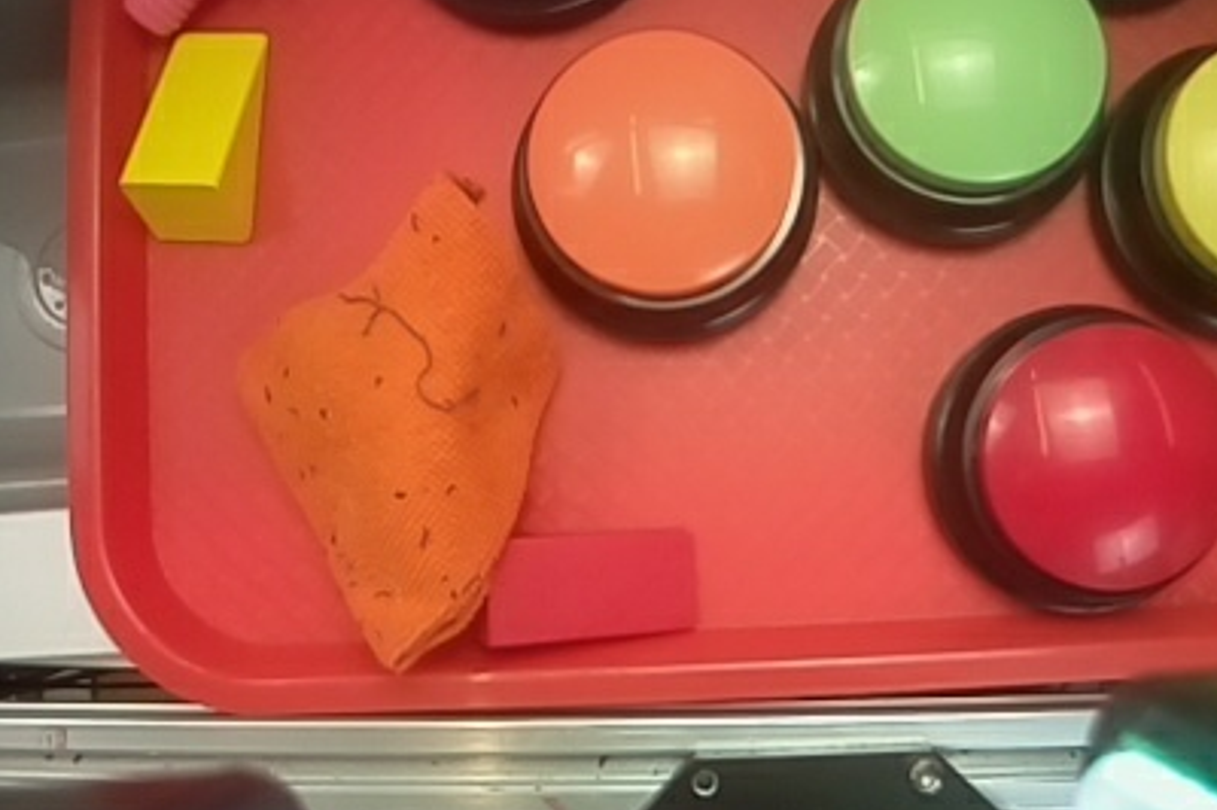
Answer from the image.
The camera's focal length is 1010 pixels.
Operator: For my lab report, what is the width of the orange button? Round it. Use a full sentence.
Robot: The breadth of the orange button is about 0.08 metres.
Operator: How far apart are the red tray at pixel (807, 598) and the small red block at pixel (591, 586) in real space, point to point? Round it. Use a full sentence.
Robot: Taking depth into account, the red tray and the small red block are 0.06 metres apart.
